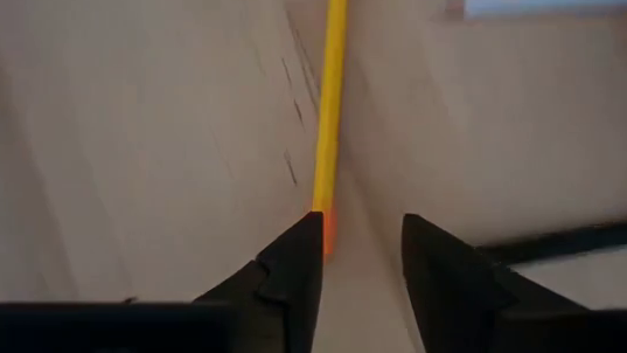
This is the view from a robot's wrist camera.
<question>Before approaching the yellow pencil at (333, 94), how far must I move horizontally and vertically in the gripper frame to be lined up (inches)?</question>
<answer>0.4in left, 1.3in up</answer>
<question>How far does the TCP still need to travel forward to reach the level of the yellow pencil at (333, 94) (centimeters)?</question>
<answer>5.3cm</answer>
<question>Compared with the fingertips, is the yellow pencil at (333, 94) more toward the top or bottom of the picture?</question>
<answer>top</answer>
